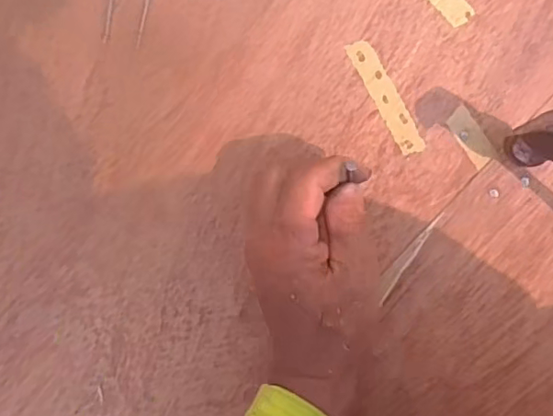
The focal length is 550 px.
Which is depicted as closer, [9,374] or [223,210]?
[223,210]

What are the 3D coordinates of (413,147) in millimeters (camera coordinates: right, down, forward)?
(90, -39, 358)

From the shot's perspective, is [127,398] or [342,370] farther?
[127,398]

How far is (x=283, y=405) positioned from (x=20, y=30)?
308 millimetres

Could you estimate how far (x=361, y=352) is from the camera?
377 mm

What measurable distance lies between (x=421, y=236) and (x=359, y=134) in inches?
3.06

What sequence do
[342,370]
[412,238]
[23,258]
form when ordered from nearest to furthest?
1. [342,370]
2. [412,238]
3. [23,258]

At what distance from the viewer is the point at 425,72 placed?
0.351m

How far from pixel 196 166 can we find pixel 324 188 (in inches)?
4.43

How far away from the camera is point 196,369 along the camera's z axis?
0.402m

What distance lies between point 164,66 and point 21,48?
0.107 m

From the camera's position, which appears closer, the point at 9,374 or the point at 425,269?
the point at 425,269

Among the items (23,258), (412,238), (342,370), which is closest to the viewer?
(342,370)

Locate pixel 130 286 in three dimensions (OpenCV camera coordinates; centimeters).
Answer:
(-10.3, 5.6, 40.0)

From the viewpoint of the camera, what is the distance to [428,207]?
36.1 centimetres

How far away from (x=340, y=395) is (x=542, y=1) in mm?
266

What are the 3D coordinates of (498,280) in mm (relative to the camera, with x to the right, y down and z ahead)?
(144, 47, 359)

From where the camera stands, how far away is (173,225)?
0.388 meters

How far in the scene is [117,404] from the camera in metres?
0.413

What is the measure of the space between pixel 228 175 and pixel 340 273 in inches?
4.74

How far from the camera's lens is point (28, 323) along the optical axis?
0.416 metres

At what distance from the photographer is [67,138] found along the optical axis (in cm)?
39.3

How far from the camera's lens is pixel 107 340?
1.339 feet
